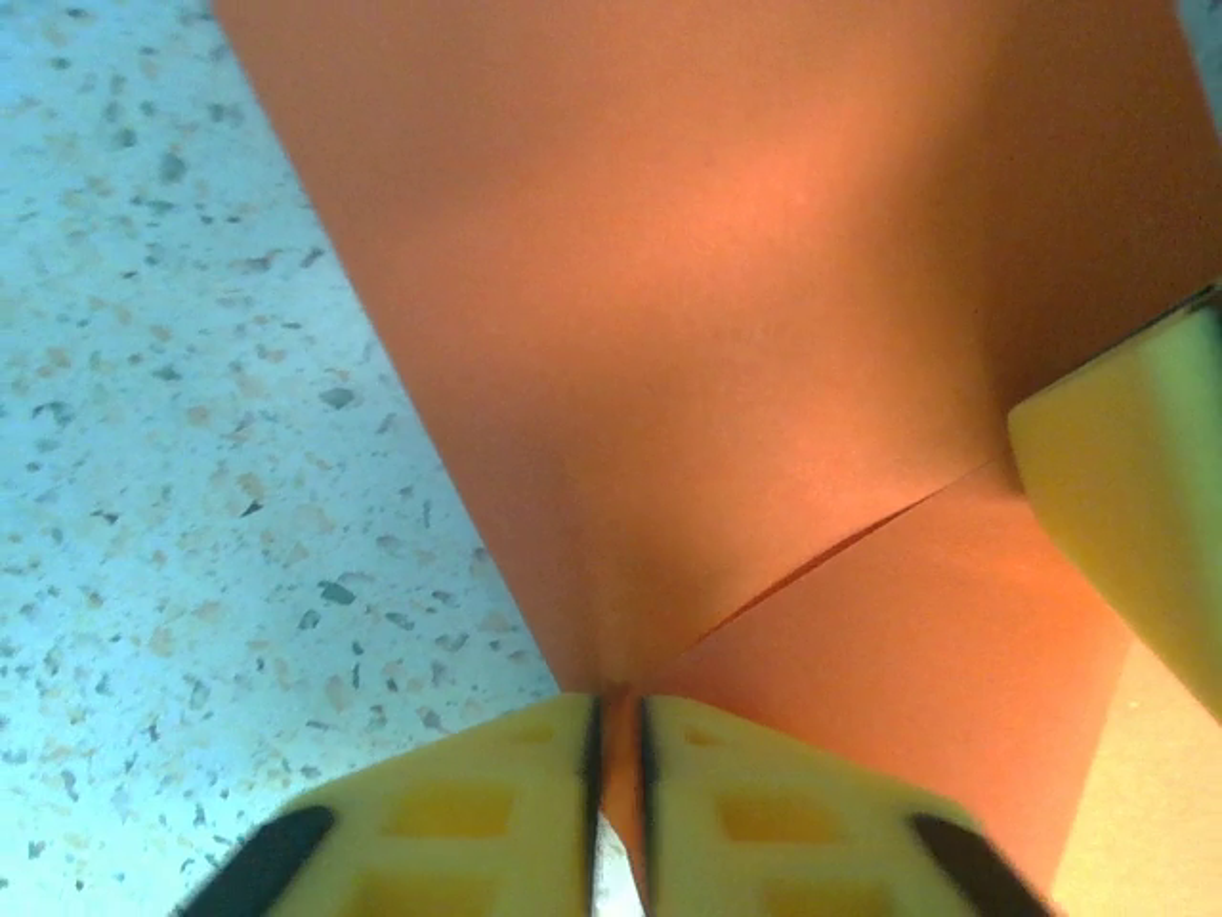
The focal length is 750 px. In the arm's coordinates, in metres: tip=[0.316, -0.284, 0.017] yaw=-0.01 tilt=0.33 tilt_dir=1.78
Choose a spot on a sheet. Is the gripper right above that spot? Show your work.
Sheet: pixel (726, 323)
Where the gripper would land: (623, 711)
Offset right in the image ≈ 0.011 m
Offset up in the image ≈ 0.050 m
Image right, in the arm's axes = (cos(yaw), sin(yaw)) = (cos(-0.01), sin(-0.01)) = (1.000, -0.010)
Image up, in the arm's axes = (-sin(yaw), cos(yaw)) = (0.010, 1.000)
Move = offset right × image right + offset up × image up = 0.011 × (1.000, -0.010) + 0.050 × (0.010, 1.000) = (0.011, 0.050) m
New position = tip + move = (0.316, -0.284) + (0.011, 0.050) = (0.327, -0.234) m
Length of the move = √(0.011² + 0.050²) = 0.051 m
Lined up (within 0.02 m)? 0.051 ≥ 0.02, so no
